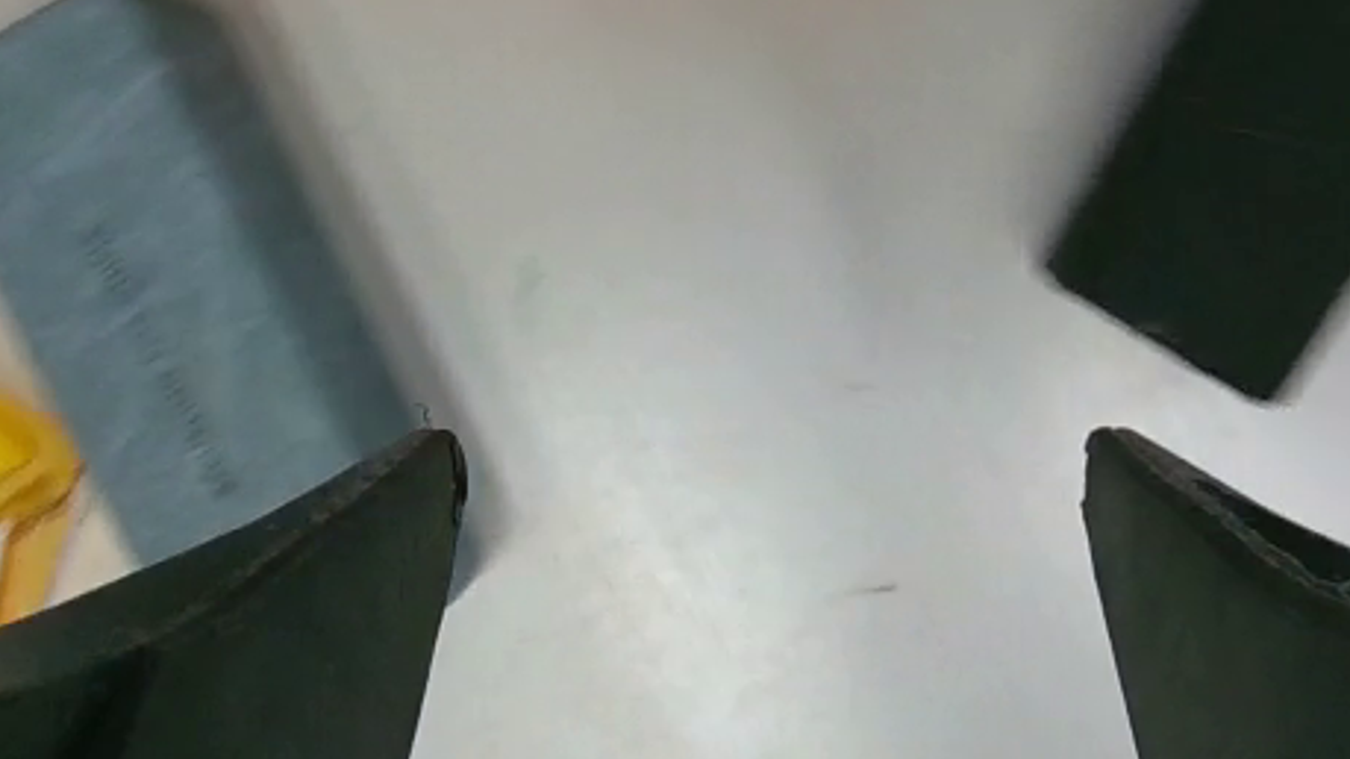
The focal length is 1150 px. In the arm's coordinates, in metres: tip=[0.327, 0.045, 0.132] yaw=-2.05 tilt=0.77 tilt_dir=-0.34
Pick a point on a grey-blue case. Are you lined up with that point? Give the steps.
Grey-blue case: pixel (101, 142)
Where the gripper would land if lowered straight down: (847, 328)
Error right in the picture ≈ -0.162 m
Error up in the picture ≈ 0.043 m
Picture right, in the arm's axes = (cos(yaw), sin(yaw)) = (cos(-2.05), sin(-2.05)) = (-0.461, -0.887)
Picture up, in the arm's axes = (-sin(yaw), cos(yaw)) = (0.887, -0.461)
Move = error right · picture right + error up · picture up = -0.162 · (-0.461, -0.887) + 0.043 · (0.887, -0.461) = (0.113, 0.124) m
Target = tip + move = (0.327, 0.045) + (0.113, 0.124) = (0.440, 0.169) m
Length of the move = √(0.113² + 0.124²) = 0.168 m
Lined up (within 0.02 m)? 0.168 ≥ 0.02, so no
